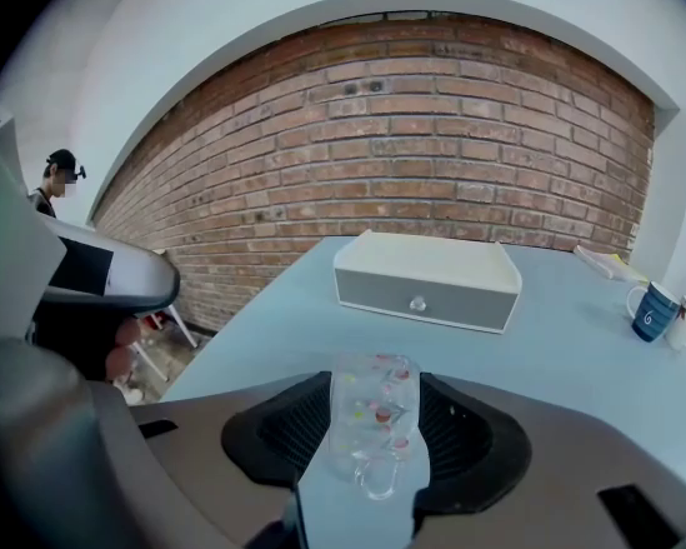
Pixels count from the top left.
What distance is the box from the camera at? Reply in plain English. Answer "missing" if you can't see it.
The distance between the lens and the box is 20.5 cm.
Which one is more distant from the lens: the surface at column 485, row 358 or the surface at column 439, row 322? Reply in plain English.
Checking the surface at column 485, row 358 against the surface at column 439, row 322, the farther from the camera turns out to be the surface at column 439, row 322.
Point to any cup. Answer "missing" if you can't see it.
column 372, row 417
